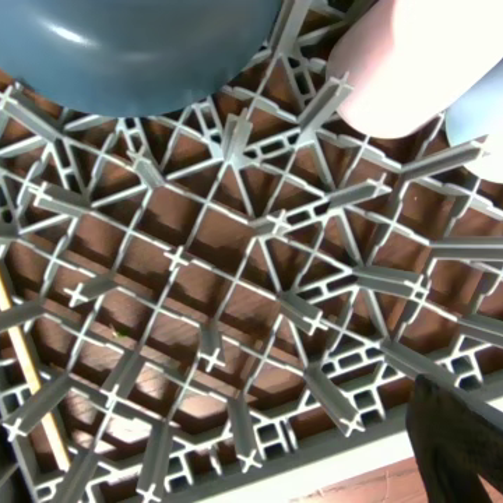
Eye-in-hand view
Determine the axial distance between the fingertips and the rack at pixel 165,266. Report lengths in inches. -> 8.3 in in the pointing direction.
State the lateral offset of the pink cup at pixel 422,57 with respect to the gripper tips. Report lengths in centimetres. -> Something like 10.8 cm right.
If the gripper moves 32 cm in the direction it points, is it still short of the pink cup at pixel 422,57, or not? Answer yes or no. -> no
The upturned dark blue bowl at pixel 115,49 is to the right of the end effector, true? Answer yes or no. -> no
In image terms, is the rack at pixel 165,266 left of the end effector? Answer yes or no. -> yes
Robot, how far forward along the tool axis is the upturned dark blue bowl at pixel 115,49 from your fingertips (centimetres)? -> Around 16.9 cm forward.
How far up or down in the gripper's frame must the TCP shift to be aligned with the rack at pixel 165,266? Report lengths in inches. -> The up/down offset of the rack at pixel 165,266 from the tool axis, in the end effector's frame, is 2.8 in down.
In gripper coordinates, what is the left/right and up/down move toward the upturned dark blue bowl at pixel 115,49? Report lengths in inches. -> It's 1.4 in left and 2.7 in up in the gripper's frame.
